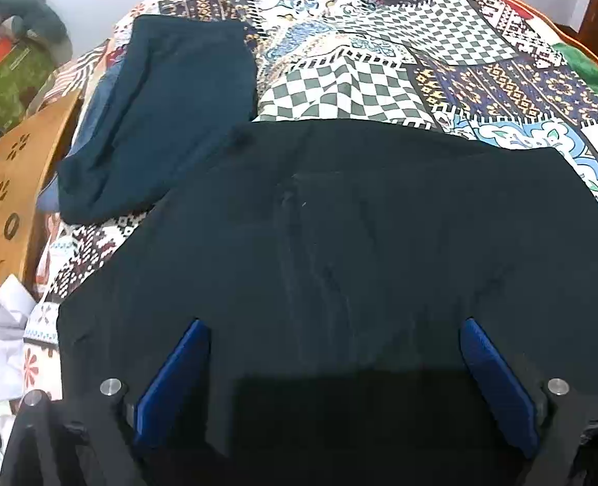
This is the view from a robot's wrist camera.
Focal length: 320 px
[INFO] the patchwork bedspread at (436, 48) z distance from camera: 35 centimeters
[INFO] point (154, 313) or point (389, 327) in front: Point (389, 327)
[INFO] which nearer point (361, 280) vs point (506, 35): Point (361, 280)
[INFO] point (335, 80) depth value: 25 centimeters
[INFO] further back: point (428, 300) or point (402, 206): Point (402, 206)
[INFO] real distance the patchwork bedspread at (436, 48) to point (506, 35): 13 centimeters
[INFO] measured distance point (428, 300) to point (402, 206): 5 centimeters
